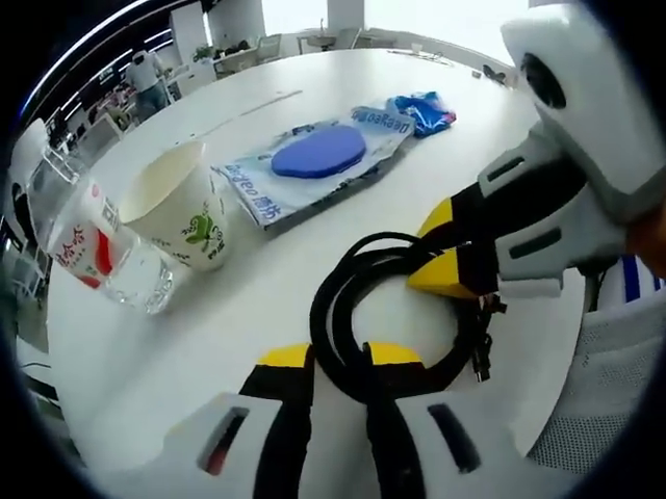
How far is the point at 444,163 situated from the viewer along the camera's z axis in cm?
21.7

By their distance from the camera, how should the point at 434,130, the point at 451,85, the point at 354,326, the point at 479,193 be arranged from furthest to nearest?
the point at 451,85, the point at 434,130, the point at 354,326, the point at 479,193

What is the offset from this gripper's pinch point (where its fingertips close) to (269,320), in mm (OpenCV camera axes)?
(-43, -3, 7)

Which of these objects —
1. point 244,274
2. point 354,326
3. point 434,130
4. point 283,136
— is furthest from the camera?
point 434,130

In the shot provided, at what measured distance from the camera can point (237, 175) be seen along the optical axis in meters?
0.179

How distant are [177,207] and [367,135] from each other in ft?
0.701

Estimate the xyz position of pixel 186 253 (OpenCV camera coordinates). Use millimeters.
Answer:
(-101, 4, 120)

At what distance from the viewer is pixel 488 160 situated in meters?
0.229

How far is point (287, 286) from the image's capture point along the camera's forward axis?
0.473 feet

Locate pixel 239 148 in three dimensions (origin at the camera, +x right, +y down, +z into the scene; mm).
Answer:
(-129, -129, 243)

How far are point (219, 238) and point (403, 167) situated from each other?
0.605 feet

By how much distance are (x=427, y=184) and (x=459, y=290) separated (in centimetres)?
12.9

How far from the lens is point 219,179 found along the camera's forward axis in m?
0.210

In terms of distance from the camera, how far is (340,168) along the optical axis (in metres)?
0.196

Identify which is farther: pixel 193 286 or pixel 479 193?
pixel 193 286

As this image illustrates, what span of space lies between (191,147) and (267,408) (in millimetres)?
156

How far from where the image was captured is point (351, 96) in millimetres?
334

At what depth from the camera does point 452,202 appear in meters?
0.121

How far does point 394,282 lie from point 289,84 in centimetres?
50.4

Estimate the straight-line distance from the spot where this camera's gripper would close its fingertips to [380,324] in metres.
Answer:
0.029

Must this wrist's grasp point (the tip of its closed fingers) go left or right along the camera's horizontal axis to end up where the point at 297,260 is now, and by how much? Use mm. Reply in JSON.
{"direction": "left", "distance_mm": 27}

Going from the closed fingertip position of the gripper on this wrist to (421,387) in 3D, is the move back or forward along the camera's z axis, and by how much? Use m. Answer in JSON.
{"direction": "back", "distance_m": 0.063}

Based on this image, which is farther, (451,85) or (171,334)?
(451,85)

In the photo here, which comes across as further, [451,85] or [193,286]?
[451,85]

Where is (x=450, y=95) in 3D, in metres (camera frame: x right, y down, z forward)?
(0.271, -0.372, 0.387)

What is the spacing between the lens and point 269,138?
0.251 metres
